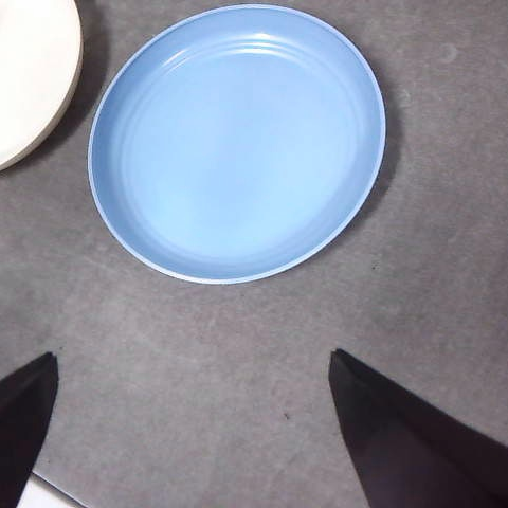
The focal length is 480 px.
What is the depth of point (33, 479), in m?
0.322
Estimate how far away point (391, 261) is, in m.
0.297
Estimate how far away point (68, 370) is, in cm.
33.7
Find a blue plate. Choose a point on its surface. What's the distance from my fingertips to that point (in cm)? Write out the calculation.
Where the fingertips would meet: pixel (197, 367), depth: about 12.3 cm
Blue plate: pixel (238, 142), depth: about 33.9 cm
Ahead = object depth - fingertip depth = 33.9 - 12.3 = 21.6 cm
Right of the fingertips: about 3.1 cm
Down from the fingertips: about -10.8 cm
Total distance = sqrt(ahead^2 + right^2 + down^2) = sqrt(21.6^2 + 3.1^2 + (-10.8)^2) = 24.3 cm
